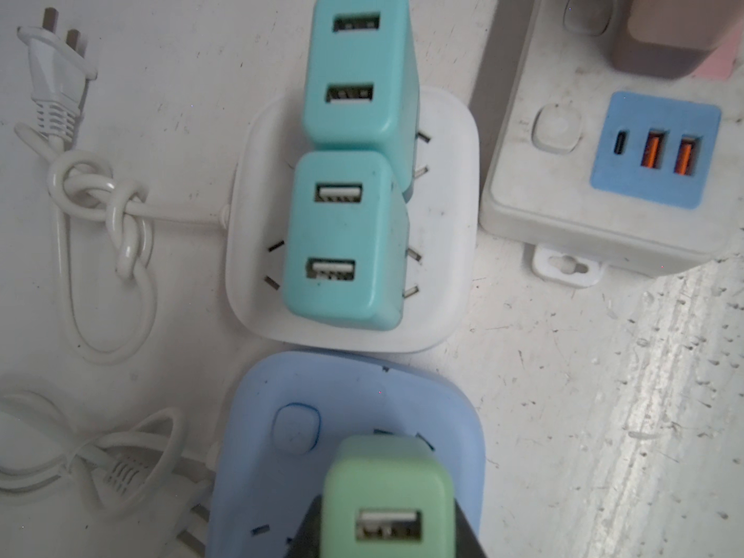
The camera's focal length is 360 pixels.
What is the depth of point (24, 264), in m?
0.20
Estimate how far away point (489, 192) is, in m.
0.13
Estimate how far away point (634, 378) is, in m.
0.14
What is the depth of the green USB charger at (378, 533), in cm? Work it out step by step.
Physical size ≈ 2.7 cm
Edge pixels: (320, 533), (456, 533)
Size in pixels = 456 - 320 = 136 px
Depth = focal length · physical size / size in pixels = 360 · 2.7 / 136 = 7.1 cm
